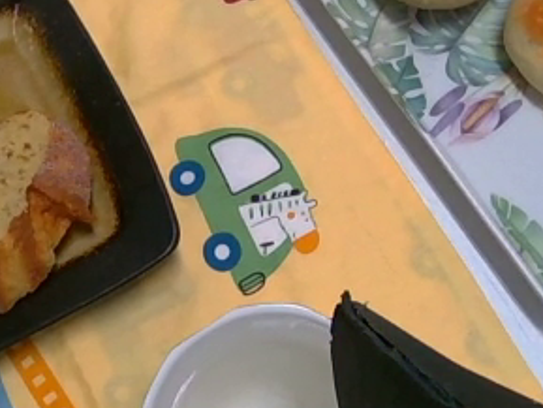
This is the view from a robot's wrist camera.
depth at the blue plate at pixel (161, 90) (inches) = not in the image
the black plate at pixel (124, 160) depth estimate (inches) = 13.6
